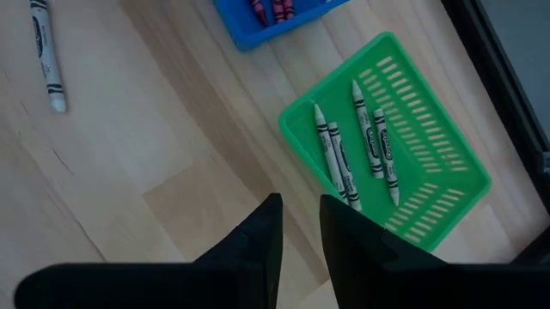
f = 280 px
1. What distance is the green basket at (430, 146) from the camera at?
244 mm
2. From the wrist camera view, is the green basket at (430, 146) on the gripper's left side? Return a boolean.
False
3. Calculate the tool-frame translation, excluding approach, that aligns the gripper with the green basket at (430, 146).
Right: 123 mm, down: 22 mm
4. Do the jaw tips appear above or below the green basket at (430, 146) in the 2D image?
Below
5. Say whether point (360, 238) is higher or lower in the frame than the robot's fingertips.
Lower
